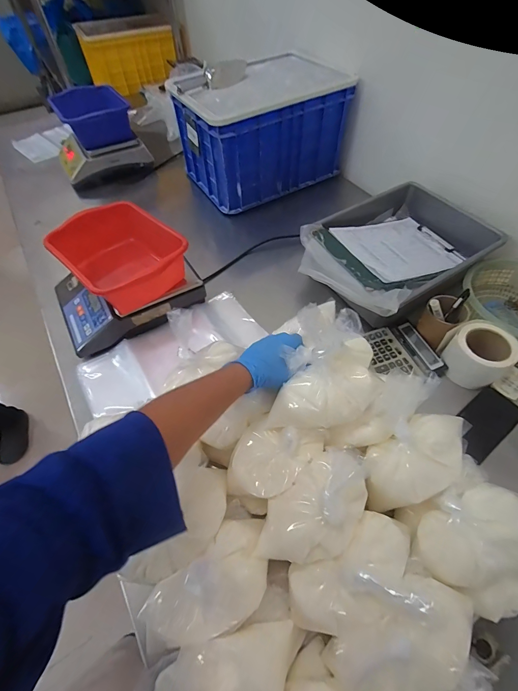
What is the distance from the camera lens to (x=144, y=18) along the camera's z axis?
1657 millimetres

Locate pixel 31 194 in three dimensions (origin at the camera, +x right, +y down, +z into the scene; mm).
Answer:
(-892, -590, 1247)

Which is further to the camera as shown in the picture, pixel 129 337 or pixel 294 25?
pixel 294 25

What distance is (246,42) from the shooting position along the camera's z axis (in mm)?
1610

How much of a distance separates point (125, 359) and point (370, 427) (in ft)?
1.763

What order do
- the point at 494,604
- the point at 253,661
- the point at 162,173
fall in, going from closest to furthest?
the point at 253,661
the point at 494,604
the point at 162,173

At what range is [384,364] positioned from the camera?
68.1cm

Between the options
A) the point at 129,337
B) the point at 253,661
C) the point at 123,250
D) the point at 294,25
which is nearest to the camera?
the point at 253,661

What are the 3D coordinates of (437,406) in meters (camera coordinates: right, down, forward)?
(0.384, 0.131, 0.678)

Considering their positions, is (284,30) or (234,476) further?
(284,30)

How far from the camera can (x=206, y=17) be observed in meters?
1.578

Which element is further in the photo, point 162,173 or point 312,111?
point 162,173

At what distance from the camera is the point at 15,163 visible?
1.304 metres

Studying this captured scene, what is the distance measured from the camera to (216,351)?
58.3cm

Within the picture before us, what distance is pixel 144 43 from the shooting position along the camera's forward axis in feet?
5.191

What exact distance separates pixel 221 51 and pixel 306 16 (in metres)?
0.443

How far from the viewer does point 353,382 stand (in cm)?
47.7

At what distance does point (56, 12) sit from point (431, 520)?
2.670 m

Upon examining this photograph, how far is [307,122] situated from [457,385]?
2.710ft

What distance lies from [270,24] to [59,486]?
213.5 centimetres

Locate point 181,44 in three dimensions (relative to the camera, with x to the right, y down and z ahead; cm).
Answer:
(-39.8, -155.2, 165.0)

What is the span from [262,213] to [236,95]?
1.059 feet

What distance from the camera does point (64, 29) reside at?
5.638ft
